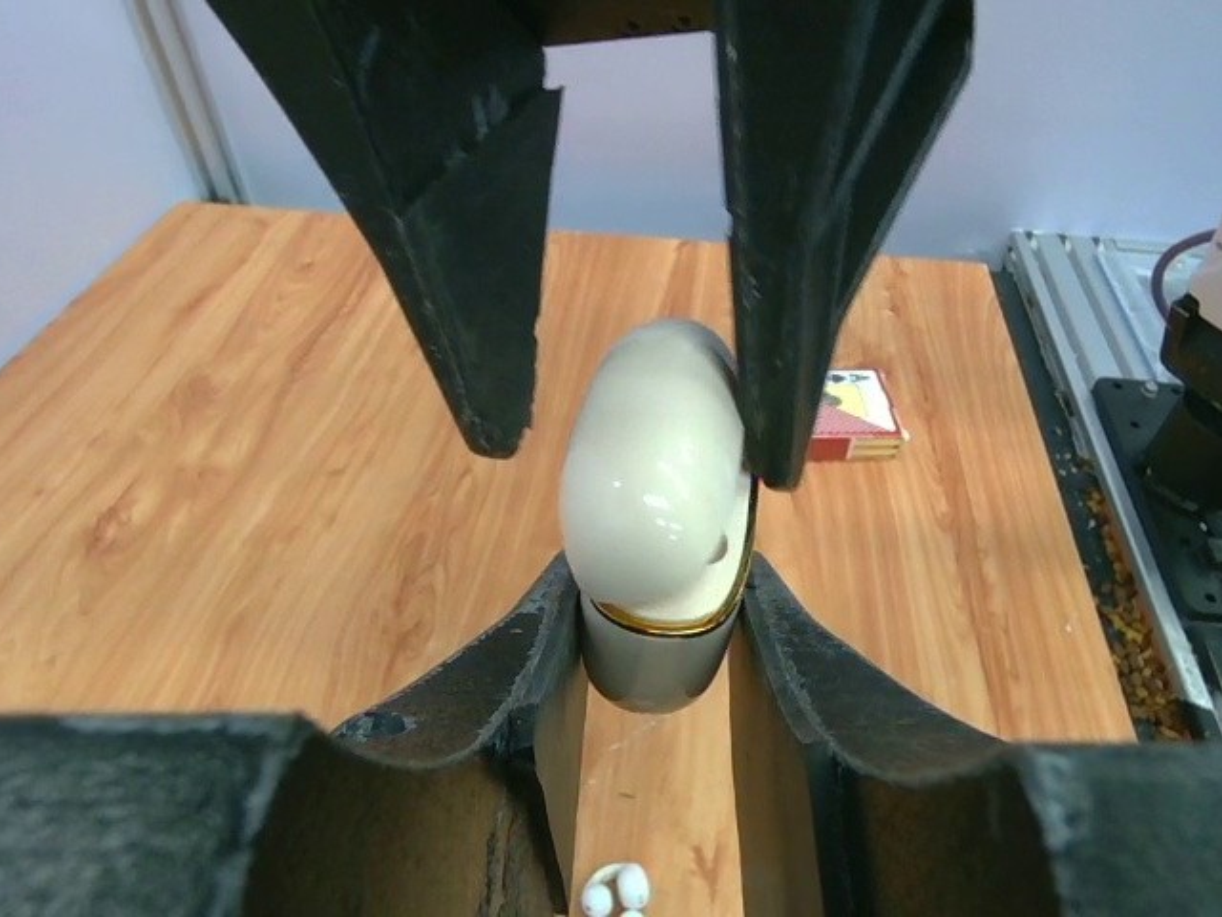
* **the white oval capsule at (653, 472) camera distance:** 10.4 cm
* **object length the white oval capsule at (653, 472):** 5.6 cm
